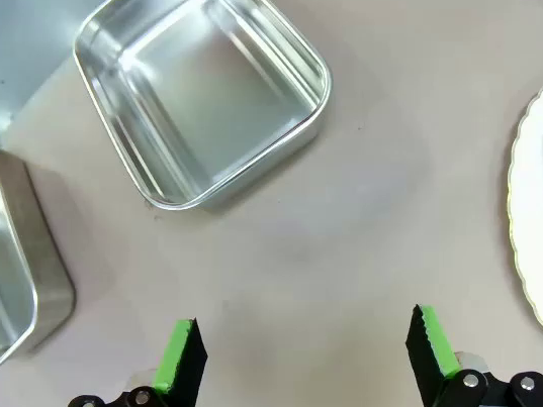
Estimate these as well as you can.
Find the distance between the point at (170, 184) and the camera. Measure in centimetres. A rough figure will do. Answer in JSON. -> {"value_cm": 25}
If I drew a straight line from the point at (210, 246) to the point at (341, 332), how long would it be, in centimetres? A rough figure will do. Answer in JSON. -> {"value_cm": 11}
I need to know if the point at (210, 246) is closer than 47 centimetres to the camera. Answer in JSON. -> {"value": true}
